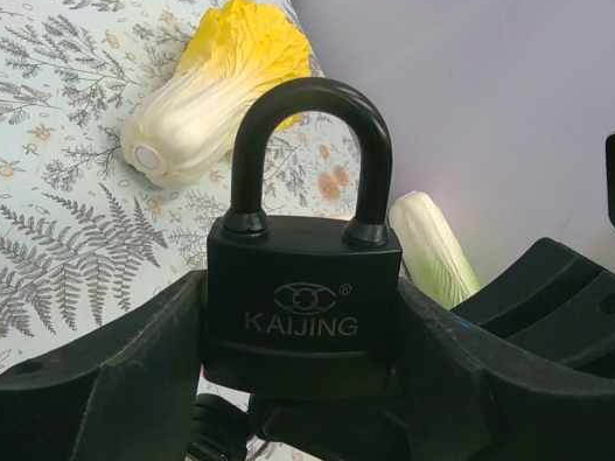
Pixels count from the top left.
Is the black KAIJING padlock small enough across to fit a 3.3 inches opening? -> Yes
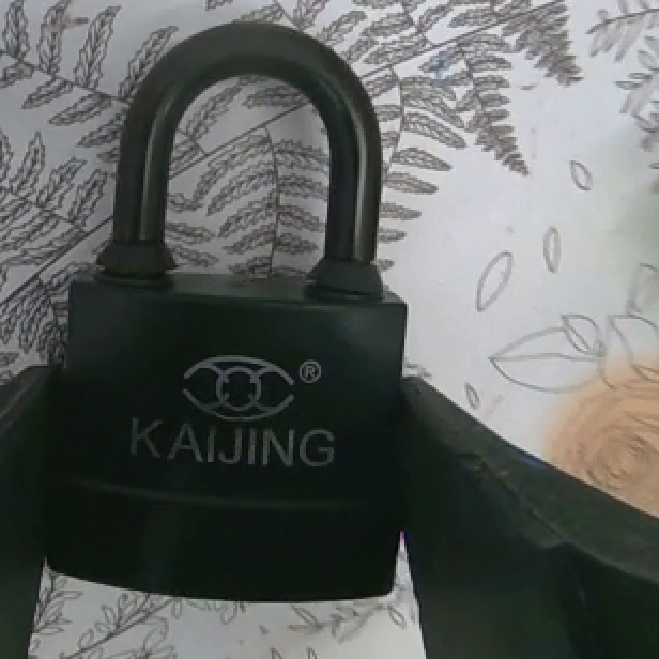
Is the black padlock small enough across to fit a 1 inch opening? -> No
